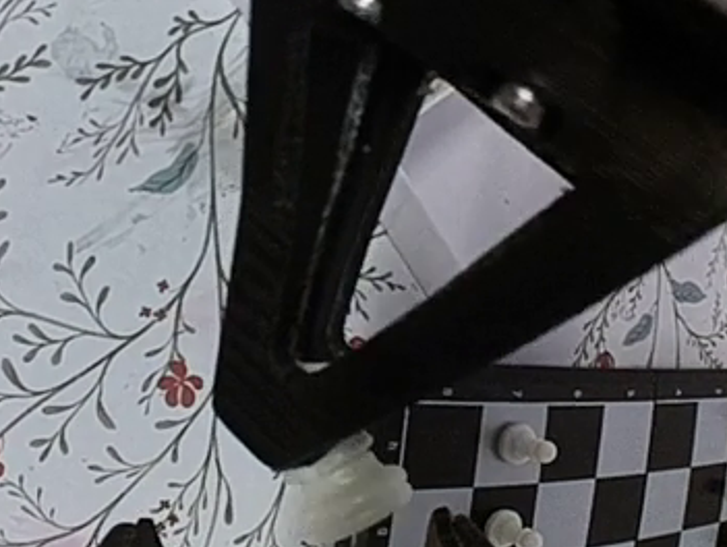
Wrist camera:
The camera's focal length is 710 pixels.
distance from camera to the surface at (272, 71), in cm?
8.3
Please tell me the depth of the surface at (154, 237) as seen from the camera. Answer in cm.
22.7
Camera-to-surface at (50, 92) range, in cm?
21.3
